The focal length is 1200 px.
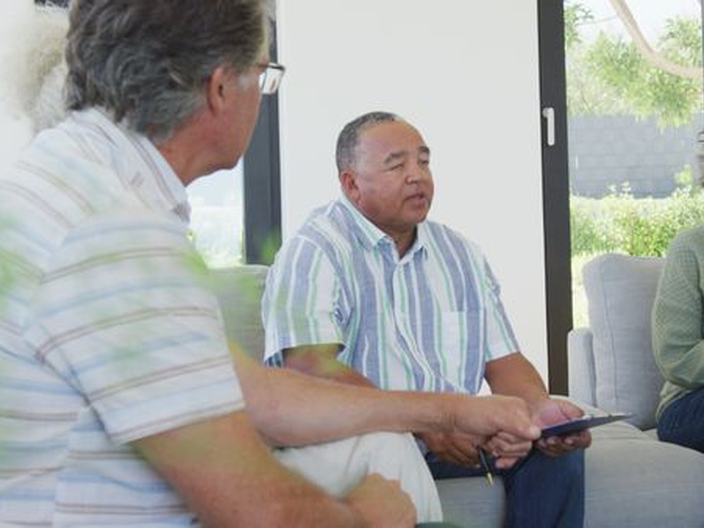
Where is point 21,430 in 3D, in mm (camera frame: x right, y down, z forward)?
(-188, 95, 695)

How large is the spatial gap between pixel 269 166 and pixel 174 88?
13.4 ft

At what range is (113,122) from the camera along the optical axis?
1.00 meters

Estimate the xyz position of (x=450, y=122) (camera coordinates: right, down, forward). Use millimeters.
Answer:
(414, -595, 5061)

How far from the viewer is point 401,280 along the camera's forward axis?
239 centimetres

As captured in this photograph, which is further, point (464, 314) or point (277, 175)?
point (277, 175)

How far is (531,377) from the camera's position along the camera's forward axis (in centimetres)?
239

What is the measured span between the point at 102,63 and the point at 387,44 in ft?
13.5

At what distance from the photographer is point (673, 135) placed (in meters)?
5.50

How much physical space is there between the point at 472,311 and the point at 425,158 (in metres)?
0.34

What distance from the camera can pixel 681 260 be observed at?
2859 mm

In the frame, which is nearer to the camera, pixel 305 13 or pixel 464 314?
pixel 464 314

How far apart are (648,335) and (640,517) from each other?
0.71 metres

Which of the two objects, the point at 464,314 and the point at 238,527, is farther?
the point at 464,314

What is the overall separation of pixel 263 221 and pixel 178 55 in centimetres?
407

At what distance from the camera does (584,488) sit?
2313 millimetres

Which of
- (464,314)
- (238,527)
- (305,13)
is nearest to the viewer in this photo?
(238,527)

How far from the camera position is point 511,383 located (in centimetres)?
237

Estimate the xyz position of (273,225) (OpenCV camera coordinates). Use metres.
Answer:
(-0.31, -0.15, 4.83)

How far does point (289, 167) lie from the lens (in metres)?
4.96

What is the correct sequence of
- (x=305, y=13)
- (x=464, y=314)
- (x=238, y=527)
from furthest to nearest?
(x=305, y=13) → (x=464, y=314) → (x=238, y=527)

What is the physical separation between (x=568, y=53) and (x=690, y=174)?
2.69ft

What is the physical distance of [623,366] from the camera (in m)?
2.99
